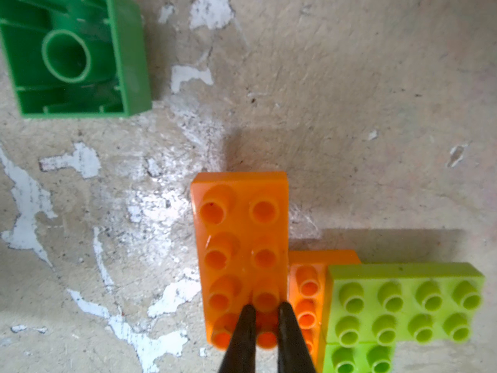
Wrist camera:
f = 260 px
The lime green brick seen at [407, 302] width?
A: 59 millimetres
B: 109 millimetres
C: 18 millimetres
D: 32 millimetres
D
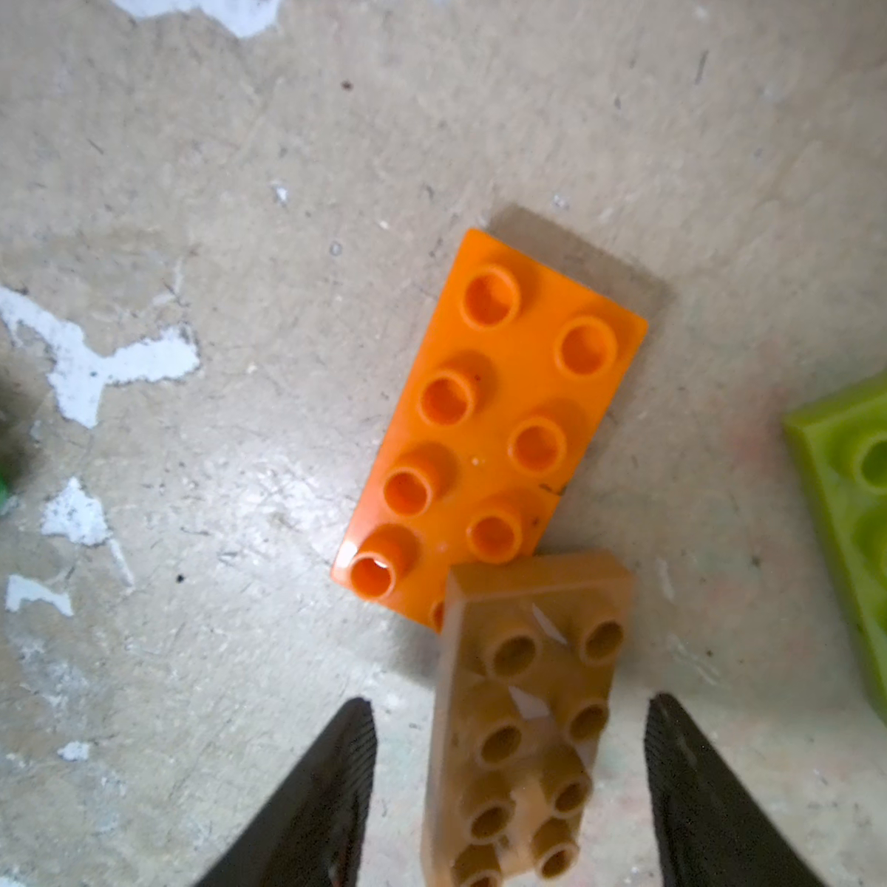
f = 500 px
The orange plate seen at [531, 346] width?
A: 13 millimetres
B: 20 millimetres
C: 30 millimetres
C
